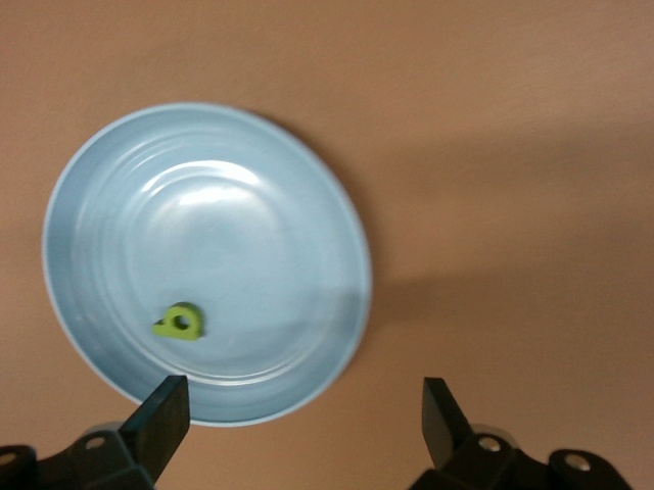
lens-to-blue plate at pixel (205, 204) distance ... 24.6 cm.
camera depth of the point at (566, 343) ... 24.8 cm.
the point at (241, 287) camera distance ... 25.6 cm.
the small green letter at pixel (180, 322) depth (from camera) ... 26.3 cm.
